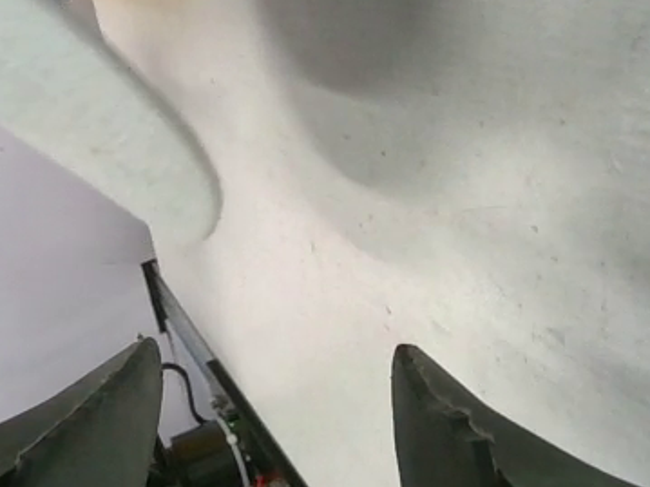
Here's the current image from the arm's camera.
How far away from the viewer does the spot at pixel (308, 29) sit? In mm, please. -> approx. 273 mm
Length of the straight line joining the spot at pixel (176, 91) and the spot at pixel (308, 29)? In mm, please. -> approx. 237 mm
At what distance from the camera does the spot at pixel (64, 446) appear? In mm, please. -> approx. 89 mm
Checking: how far is the spot at pixel (406, 69) from my camera right now? In mm, please. -> approx. 219 mm
